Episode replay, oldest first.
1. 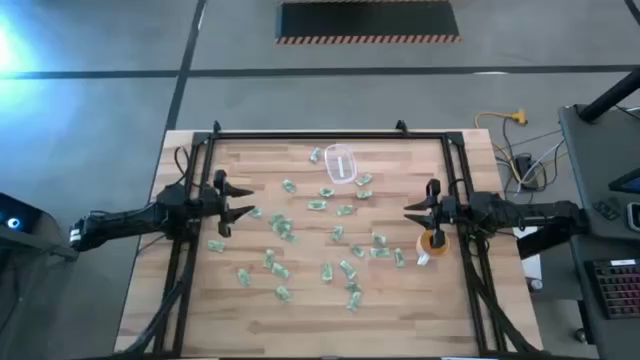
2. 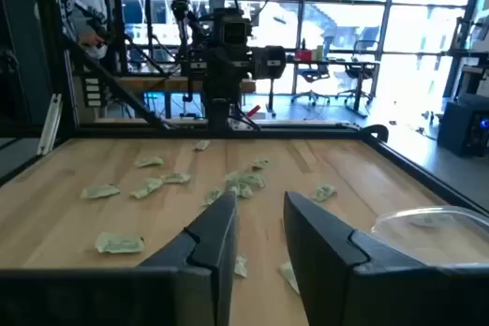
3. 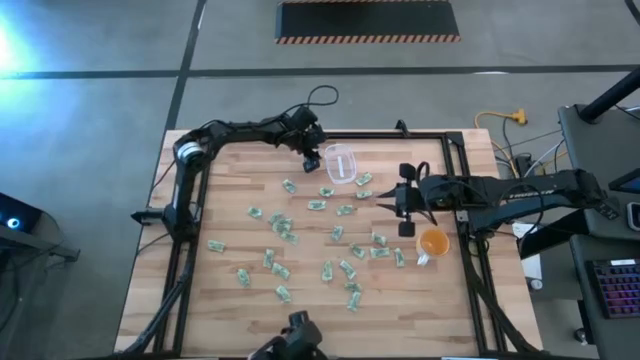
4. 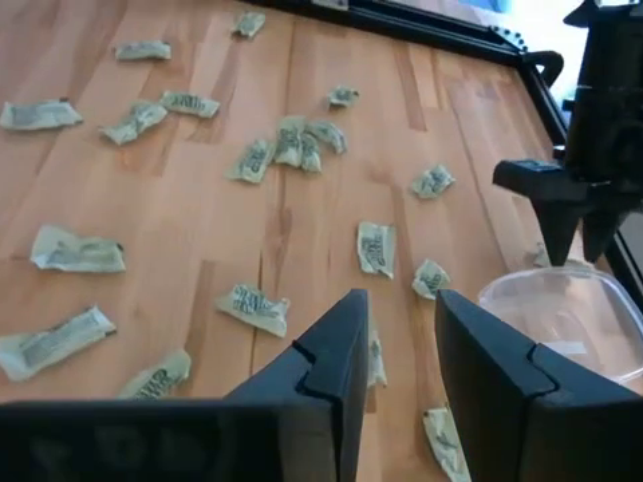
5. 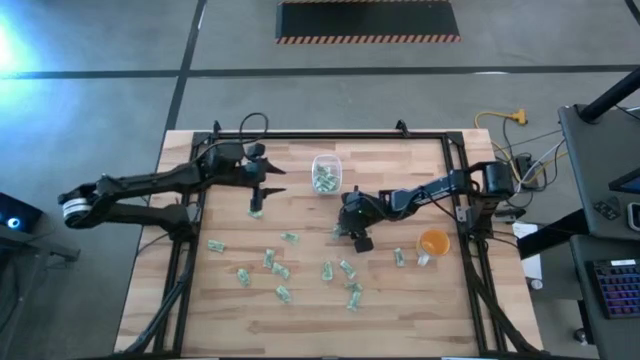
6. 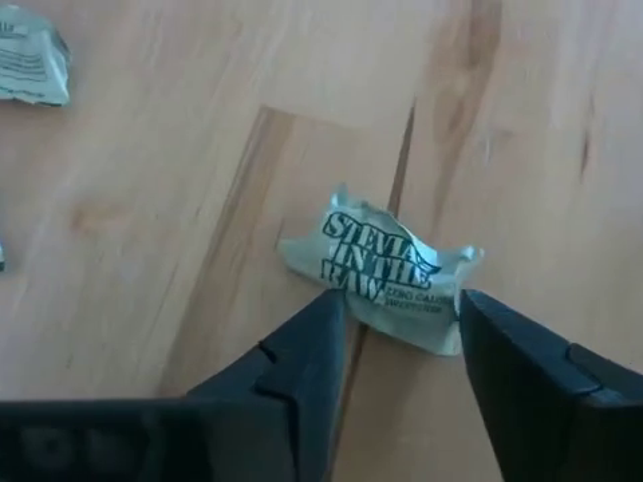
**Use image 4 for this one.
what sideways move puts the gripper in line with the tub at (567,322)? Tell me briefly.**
Close to 16.9 cm right.

